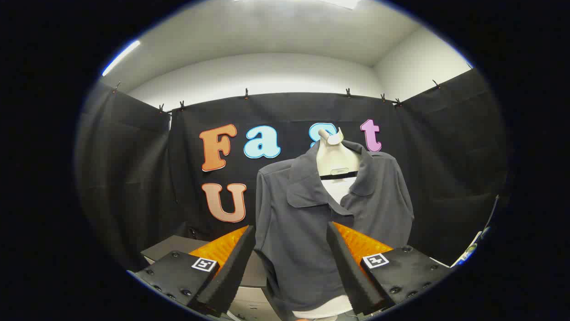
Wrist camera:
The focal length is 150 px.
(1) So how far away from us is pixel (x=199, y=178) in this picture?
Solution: The distance from the camera to pixel (x=199, y=178) comes out to 97 cm.
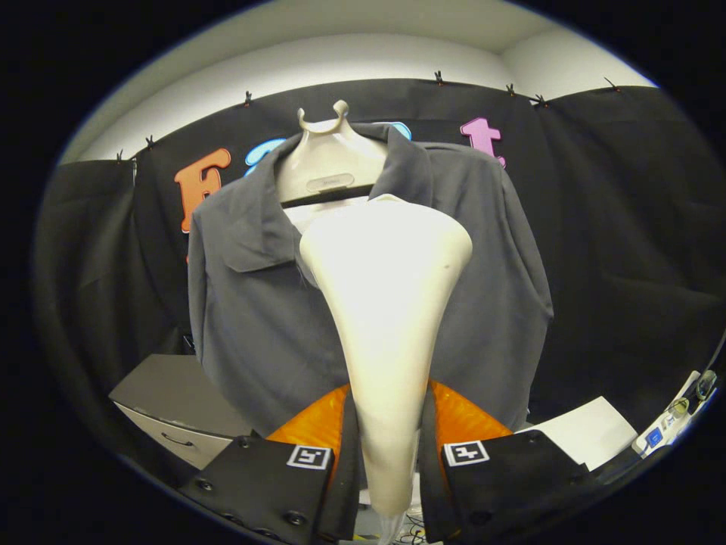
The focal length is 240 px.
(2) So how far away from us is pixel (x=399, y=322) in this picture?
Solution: The distance from the camera to pixel (x=399, y=322) comes out to 11 cm.
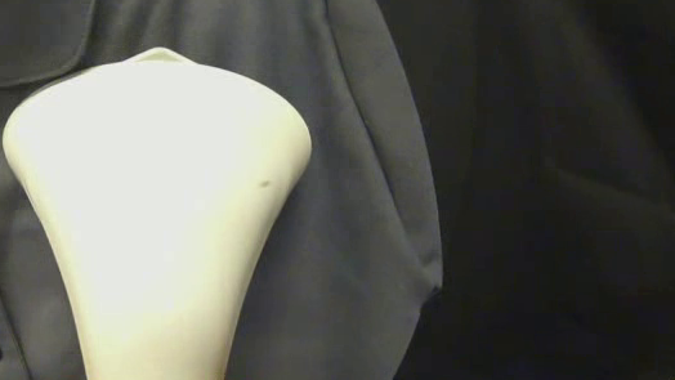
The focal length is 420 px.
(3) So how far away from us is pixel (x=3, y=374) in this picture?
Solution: The distance from the camera to pixel (x=3, y=374) comes out to 12 cm.
